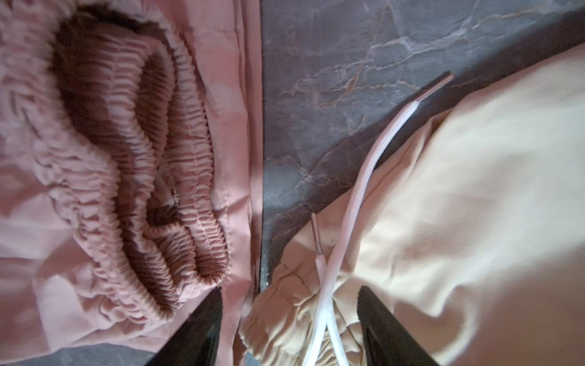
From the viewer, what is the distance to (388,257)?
122 millimetres

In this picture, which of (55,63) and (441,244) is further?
(441,244)

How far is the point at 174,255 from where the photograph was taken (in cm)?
12.2

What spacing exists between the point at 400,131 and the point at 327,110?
4.1 cm

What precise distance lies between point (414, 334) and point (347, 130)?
0.401 feet

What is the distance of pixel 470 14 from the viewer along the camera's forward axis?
9.7cm

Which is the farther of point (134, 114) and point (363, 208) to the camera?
point (363, 208)

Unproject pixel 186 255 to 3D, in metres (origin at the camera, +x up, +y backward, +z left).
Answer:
(-0.042, -0.125, 0.063)

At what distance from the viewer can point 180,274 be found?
0.398 ft

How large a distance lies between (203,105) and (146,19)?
0.04m

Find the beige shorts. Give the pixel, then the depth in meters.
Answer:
(459, 206), 0.112 meters

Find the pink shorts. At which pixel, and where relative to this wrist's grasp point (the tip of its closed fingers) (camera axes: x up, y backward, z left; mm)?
(126, 174), offset (54, -1, 75)

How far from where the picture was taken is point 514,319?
0.12 metres

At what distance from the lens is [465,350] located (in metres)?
0.12

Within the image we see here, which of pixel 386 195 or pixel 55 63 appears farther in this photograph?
pixel 386 195

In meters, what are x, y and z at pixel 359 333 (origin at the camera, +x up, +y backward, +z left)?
(-0.083, -0.120, -0.041)

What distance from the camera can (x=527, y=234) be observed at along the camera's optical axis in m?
0.11

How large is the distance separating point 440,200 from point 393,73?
0.07 m

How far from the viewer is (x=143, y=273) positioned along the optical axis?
10.5cm
